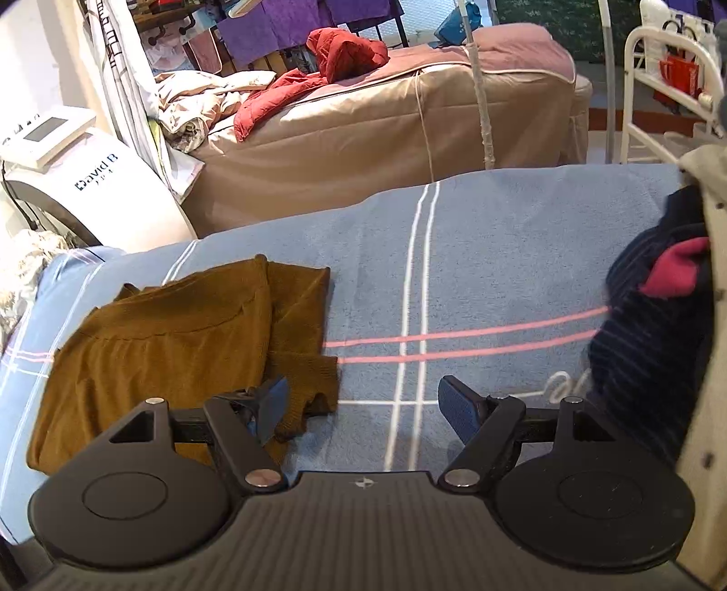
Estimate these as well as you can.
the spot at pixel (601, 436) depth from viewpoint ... 7 cm
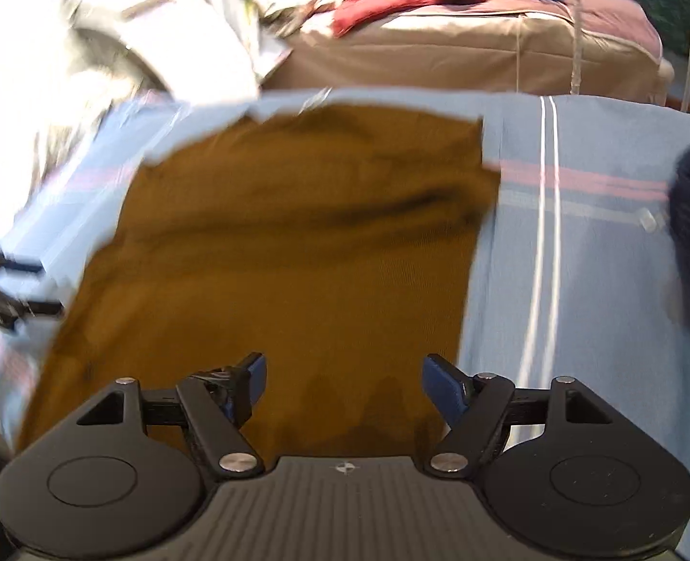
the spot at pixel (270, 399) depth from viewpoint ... 19 cm
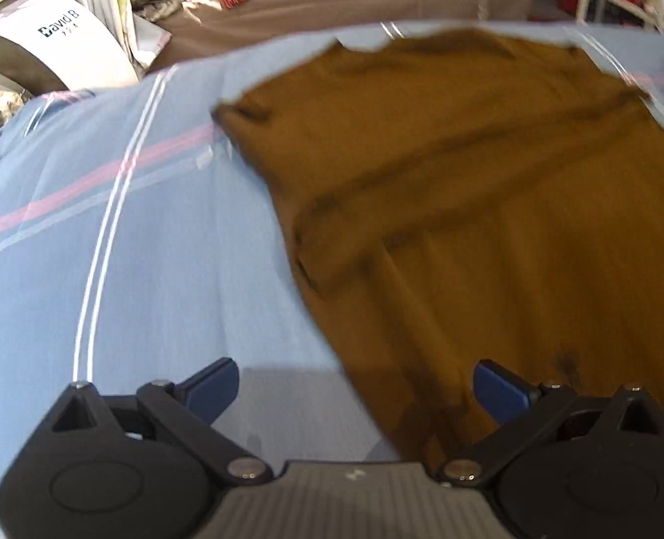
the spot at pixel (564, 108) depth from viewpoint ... 26 cm
